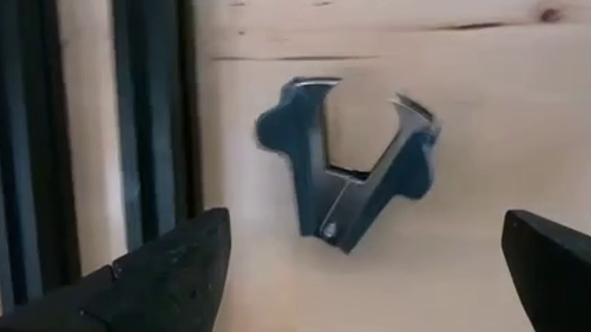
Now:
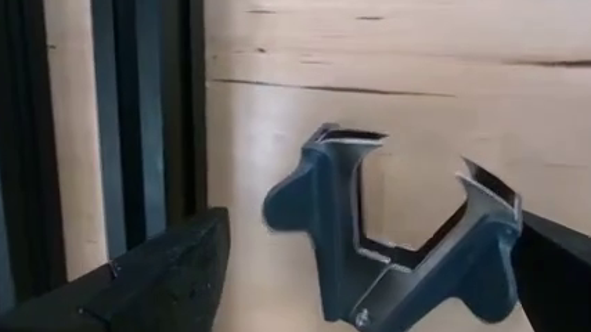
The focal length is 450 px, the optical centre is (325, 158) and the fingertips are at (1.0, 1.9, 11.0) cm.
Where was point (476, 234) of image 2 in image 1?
[408, 144]
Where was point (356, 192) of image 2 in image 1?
[321, 126]
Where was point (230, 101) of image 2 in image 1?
[219, 75]
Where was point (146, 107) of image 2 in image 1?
[155, 79]
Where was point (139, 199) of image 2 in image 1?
[149, 156]
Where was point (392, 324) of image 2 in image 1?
[354, 231]
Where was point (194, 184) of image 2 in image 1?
[191, 143]
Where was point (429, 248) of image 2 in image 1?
[377, 164]
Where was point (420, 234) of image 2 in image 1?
[370, 160]
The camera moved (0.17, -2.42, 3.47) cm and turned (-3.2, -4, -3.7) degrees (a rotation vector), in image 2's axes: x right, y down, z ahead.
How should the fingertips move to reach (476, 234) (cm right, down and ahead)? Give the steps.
In image 1: (408, 144)
Lens distortion: small
Corrected for the turn = (408, 144) rotated by (3.2, 4, 3.7) degrees = (443, 125)
Disparity in y = 125 - 234 = -109 px
Pixels from centre = 125 - 158 = -33 px
Depth = (focal length * move down - pixels from centre * move ahead) / disparity = (450 * (-2.42) - (-33) * 3.47) / (-109) = (-1089 - (-114.51)) / (-109) = -974.49 / (-109) = 8.9 cm
Right of the camera = (x - centre x) * depth / focal length = (476 - 325) * 8.9 / 450 = 3.0 cm
Down from the camera = (y - centre y) * depth / focal length = (234 - 158) * 8.9 / 450 = 1.5 cm
From the fingertips = (right, down, depth) - fingertips = (3.0, 1.5, 8.9) - (1.0, 1.9, 11.0) = (2.0, -0.4, -2.1) cm
Between the fingers? maybe
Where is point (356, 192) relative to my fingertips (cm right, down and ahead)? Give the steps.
In image 1: (321, 126)
Lens distortion: small
Corrected for the turn = (321, 126) rotated by (3.2, 4, 3.7) degrees = (355, 101)
Disparity in y = 101 - 192 = -91 px
Pixels from centre = 101 - 158 = -57 px
Depth = (focal length * move down - pixels from centre * move ahead) / disparity = (450 * (-2.42) - (-57) * 3.47) / (-91) = (-1089 - (-197.79)) / (-91) = -891.21 / (-91) = 9.8 cm
Right of the camera = (x - centre x) * depth / focal length = (356 - 325) * 9.8 / 450 = 0.7 cm
Down from the camera = (y - centre y) * depth / focal length = (192 - 158) * 9.8 / 450 = 0.7 cm
From the fingertips = (right, down, depth) - fingertips = (0.7, 0.7, 9.8) - (1.0, 1.9, 11.0) = (-0.3, -1.2, -1.2) cm
Between the fingers? maybe
